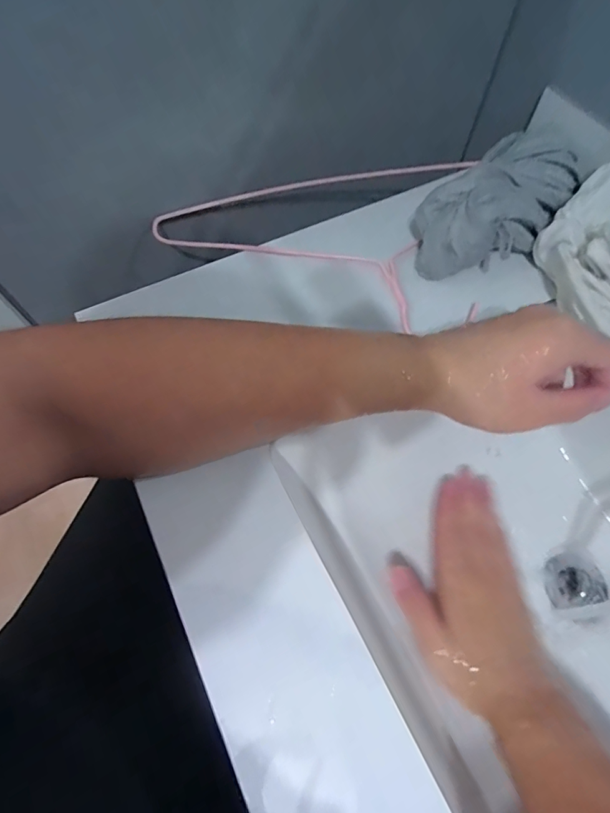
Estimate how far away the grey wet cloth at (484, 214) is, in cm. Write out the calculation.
Endpoints: (416, 271), (574, 154)
Real size ≈ 17.4 cm
Size in pixels = √((574 − 416)² + (271 − 154)²) = 197 px
Focal length ≈ 410 px
Depth = focal length × real size / size in pixels = 410 × 17.4 / 197 = 36.2 cm
